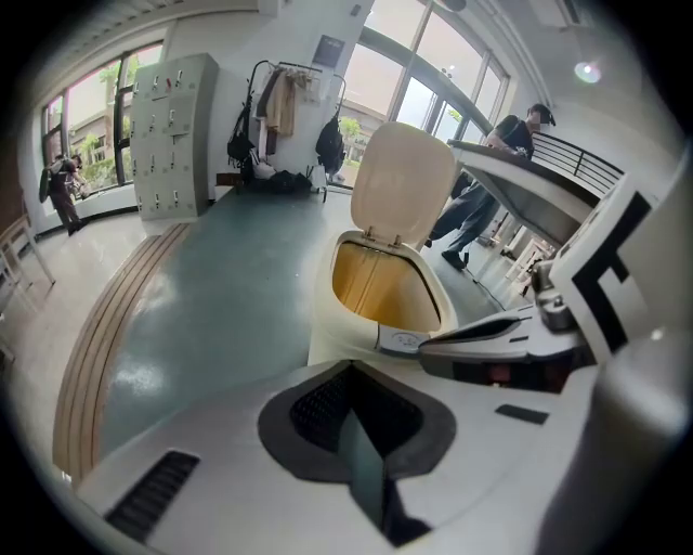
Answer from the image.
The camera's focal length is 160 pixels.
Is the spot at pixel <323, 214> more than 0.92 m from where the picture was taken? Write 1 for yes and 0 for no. 1
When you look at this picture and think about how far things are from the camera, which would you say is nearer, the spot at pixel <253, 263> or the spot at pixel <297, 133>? Between the spot at pixel <253, 263> and the spot at pixel <297, 133>, the one that comes first in depth is the spot at pixel <253, 263>.
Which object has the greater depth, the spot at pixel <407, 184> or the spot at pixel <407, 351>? Between the spot at pixel <407, 184> and the spot at pixel <407, 351>, the more distant from the lens is the spot at pixel <407, 184>.
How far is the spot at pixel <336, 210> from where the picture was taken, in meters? The distance from the camera to the spot at pixel <336, 210> is 1.719 m.
